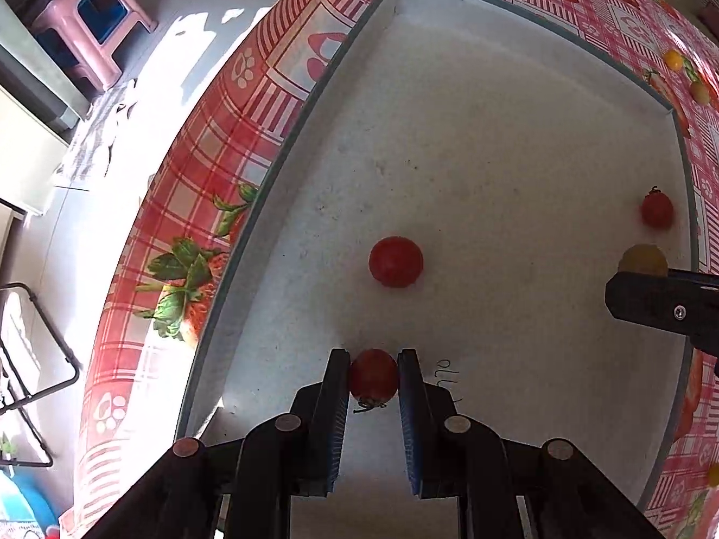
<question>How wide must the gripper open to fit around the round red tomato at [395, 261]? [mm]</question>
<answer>Approximately 21mm.</answer>
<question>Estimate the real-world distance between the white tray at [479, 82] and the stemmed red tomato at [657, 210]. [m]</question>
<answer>They're about 0.128m apart.</answer>
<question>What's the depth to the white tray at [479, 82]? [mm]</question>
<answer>It's roughly 161mm from the lens.</answer>
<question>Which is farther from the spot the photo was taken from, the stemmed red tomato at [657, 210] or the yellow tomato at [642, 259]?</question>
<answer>The stemmed red tomato lies farther out.</answer>
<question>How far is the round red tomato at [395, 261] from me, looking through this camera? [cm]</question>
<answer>The round red tomato at [395, 261] sits about 12.0cm away.</answer>
